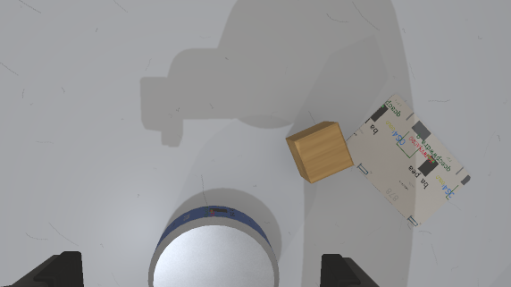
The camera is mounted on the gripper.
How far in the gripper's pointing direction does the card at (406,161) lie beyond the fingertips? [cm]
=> Roughly 13.2 centimetres ahead of the tips.
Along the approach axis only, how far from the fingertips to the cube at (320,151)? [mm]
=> 100 millimetres.
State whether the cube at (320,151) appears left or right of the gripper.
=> It's right for the cube at (320,151).
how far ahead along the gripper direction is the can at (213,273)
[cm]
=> 9.0 centimetres from the fingertips.
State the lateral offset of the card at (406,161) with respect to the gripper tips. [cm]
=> Roughly 13.5 centimetres right for the card at (406,161).
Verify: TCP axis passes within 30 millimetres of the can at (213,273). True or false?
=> false
